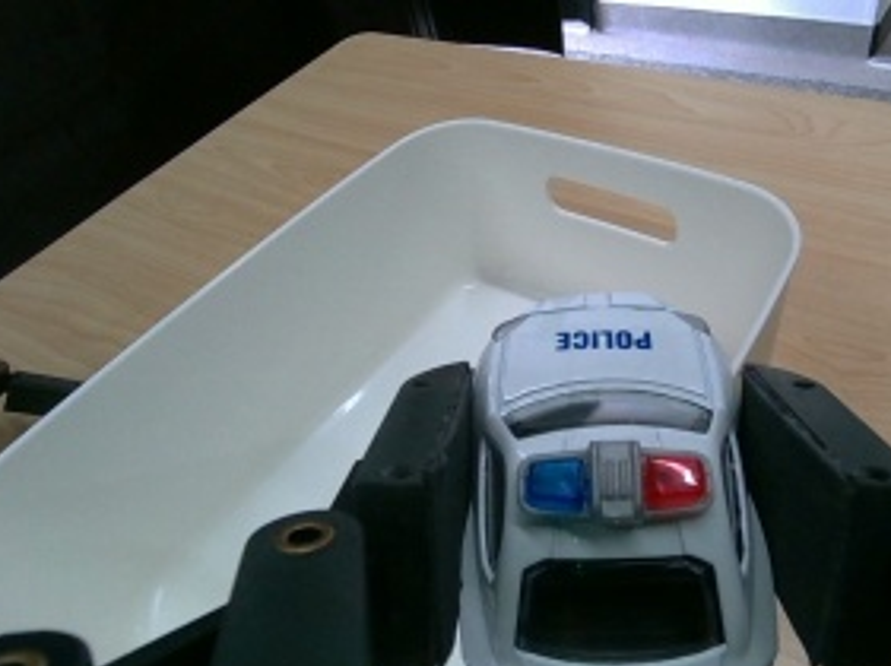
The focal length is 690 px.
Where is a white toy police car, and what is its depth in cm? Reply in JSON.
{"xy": [616, 594], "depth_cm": 8.5}
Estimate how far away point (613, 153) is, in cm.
29.5
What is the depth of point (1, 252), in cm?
107.7
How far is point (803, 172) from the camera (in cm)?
41.3
